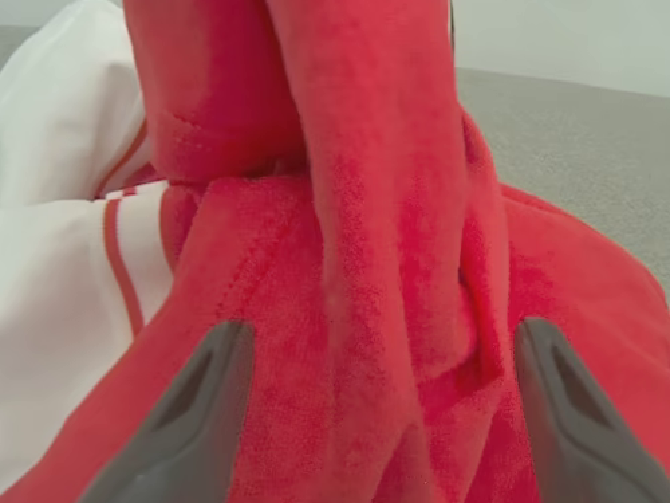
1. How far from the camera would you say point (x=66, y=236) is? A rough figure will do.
0.16 m
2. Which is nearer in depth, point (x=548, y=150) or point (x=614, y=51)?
point (x=548, y=150)
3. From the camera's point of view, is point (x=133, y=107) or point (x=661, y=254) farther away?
point (x=661, y=254)
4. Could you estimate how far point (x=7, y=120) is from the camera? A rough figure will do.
0.19 m
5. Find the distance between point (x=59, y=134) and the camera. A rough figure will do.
0.18 m
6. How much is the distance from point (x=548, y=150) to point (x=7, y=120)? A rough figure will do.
0.32 m
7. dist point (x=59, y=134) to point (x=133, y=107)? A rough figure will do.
0.02 m
